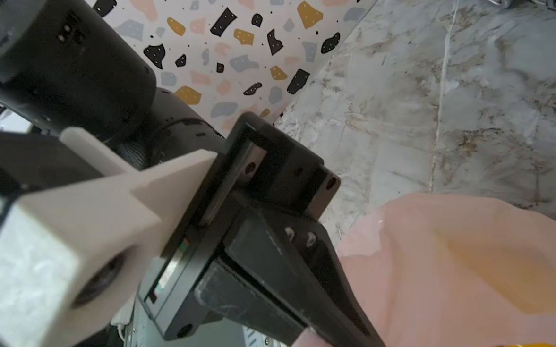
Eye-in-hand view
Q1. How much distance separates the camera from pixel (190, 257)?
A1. 5.4 in

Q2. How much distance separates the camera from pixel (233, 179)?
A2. 5.4 in

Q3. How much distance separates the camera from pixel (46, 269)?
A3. 2.6 in

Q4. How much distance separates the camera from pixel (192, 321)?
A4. 5.6 in

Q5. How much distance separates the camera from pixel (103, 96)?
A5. 6.0 in

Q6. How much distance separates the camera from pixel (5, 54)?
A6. 5.0 in

